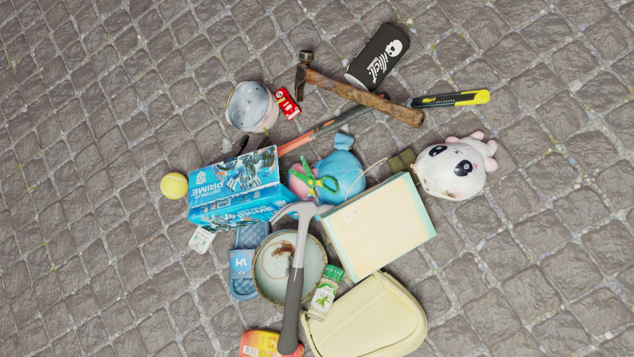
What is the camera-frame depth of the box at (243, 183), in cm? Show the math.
Edges: (187, 219), (285, 186)
True size across the line of sight ≈ 22.1 cm
Size in pixels = sqrt((285 - 187)^2 + (219 - 186)^2) = 103 px
Focal length ≈ 450 px
Distance = focal length * true size / size in pixels = 450 * 22.1 / 103 = 96.6 cm
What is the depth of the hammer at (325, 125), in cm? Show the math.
Edges: (257, 148), (389, 97)
True size across the line of sight ≈ 31.6 cm
Size in pixels = sqrt((389 - 257)^2 + (148 - 97)^2) = 142 px
Distance = focal length * true size / size in pixels = 450 * 31.6 / 142 = 100.1 cm
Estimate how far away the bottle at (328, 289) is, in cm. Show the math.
Edges: (336, 266), (315, 319)
True size across the line of sight ≈ 11.3 cm
Size in pixels = sqrt((336 - 315)^2 + (319 - 266)^2) = 57 px
Distance = focal length * true size / size in pixels = 450 * 11.3 / 57 = 89.2 cm
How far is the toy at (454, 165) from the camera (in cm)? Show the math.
Edges: (411, 166), (498, 166)
True size across the line of sight ≈ 17.2 cm
Size in pixels = 498 - 411 = 87 px
Distance = focal length * true size / size in pixels = 450 * 17.2 / 87 = 89.0 cm
